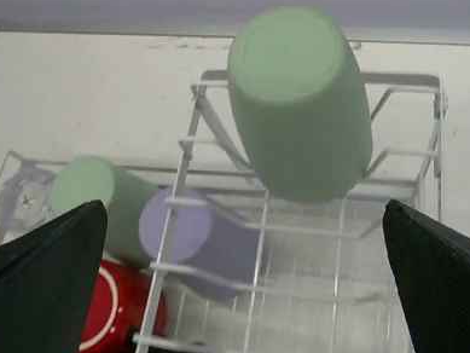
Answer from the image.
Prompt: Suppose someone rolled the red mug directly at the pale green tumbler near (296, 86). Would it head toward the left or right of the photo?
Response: Right.

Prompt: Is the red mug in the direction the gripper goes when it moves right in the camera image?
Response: No.

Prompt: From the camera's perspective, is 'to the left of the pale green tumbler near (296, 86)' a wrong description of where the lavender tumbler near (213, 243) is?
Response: No.

